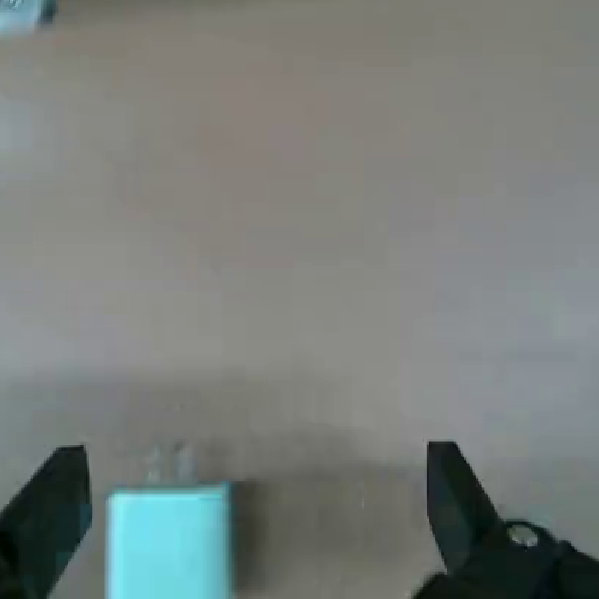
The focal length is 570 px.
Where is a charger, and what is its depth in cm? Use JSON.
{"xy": [169, 542], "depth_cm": 20.3}
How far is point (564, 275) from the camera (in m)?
0.24
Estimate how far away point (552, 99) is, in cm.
26.4
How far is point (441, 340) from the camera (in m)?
0.24
